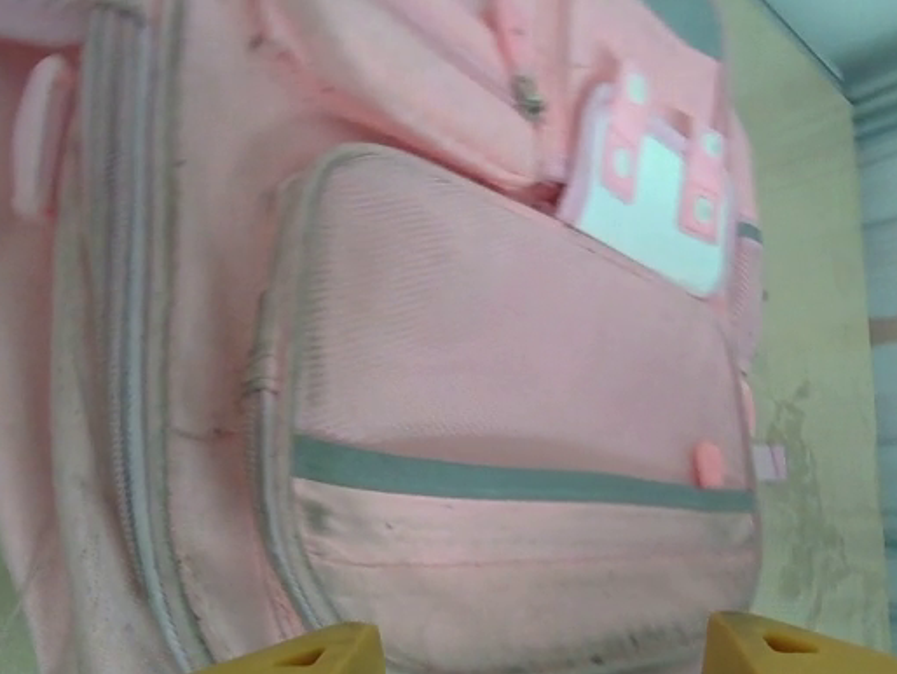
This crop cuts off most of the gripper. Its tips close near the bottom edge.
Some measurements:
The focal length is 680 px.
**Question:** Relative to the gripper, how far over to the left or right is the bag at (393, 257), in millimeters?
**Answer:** 40 mm left

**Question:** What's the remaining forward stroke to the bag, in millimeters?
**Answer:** 115 mm

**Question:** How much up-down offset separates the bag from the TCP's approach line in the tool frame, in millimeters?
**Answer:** 24 mm up

